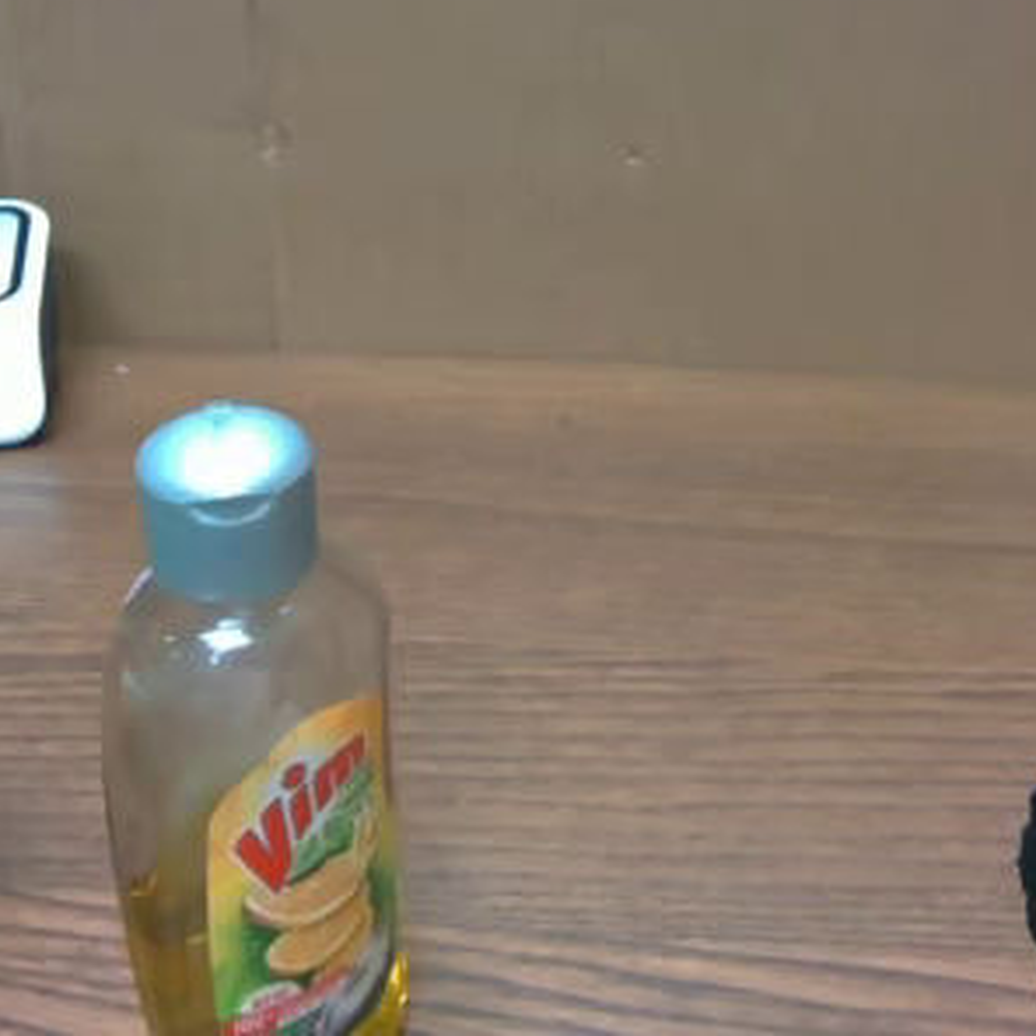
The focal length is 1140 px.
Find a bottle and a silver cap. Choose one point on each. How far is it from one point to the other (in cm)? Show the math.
Bottle: at (250, 740), depth: about 20.5 cm
Silver cap: at (225, 460), depth: about 19.5 cm
Difference in the image plane: about 5.1 cm
Depth difference = 20.5 - 19.5 = 1.0 cm
Straight-line distance = sqrt(difference in the image plane^2 + depth difference^2) = sqrt(5.1^2 + 1.0^2) = 5.2 cm
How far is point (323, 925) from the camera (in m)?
0.229
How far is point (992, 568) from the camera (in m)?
0.454
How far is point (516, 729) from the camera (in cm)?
36.8
